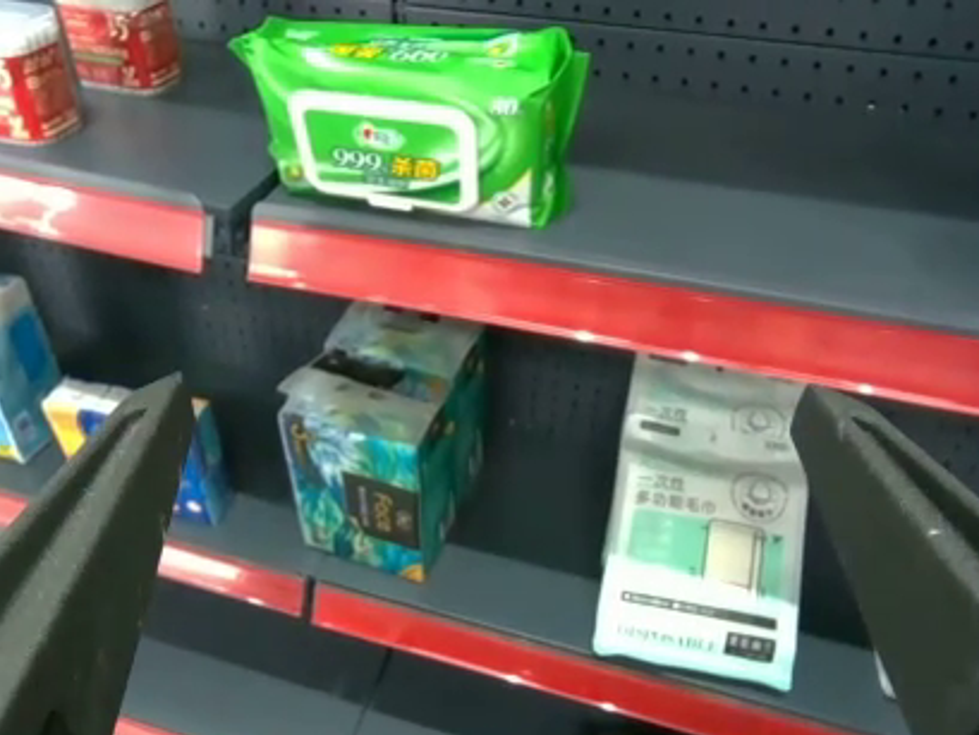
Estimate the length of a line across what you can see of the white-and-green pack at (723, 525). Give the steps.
Real span ≈ 17.2 cm
Edge pixels: (613, 508), (802, 537)
Span in the image = sqrt((802 - 613)^2 + (537 - 508)^2) = 191 px
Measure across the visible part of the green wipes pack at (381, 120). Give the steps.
Real span ≈ 18.5 cm
Edge pixels: (266, 116), (572, 129)
Span in the image = sqrt((572 - 266)^2 + (129 - 116)^2) = 306 px
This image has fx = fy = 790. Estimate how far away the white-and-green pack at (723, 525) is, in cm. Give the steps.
Depth = focal length * real span / span in the image = 790 * 17.2 / 191 = 71.1 cm
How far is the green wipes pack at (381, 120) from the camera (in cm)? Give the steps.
Depth = focal length * real span / span in the image = 790 * 18.5 / 306 = 47.8 cm
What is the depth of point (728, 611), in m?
0.696
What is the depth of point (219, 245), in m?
0.505
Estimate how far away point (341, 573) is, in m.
0.765
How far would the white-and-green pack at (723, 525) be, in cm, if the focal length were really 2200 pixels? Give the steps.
Depth = focal length * real span / span in the image = 2200 * 17.2 / 191 = 198.1 cm
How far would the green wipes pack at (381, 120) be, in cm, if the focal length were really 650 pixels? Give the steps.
Depth = focal length * real span / span in the image = 650 * 18.5 / 306 = 39.3 cm
